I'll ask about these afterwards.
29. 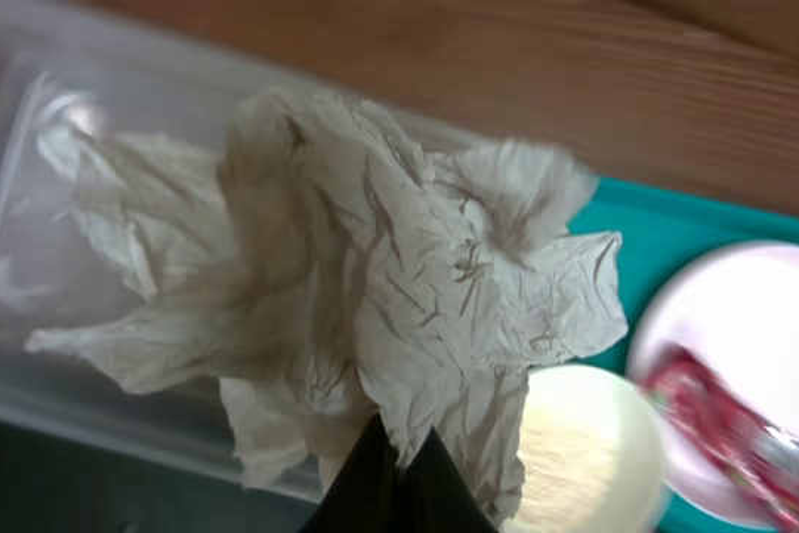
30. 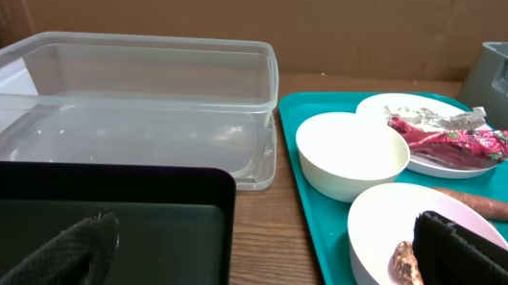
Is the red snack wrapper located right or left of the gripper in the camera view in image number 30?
Right.
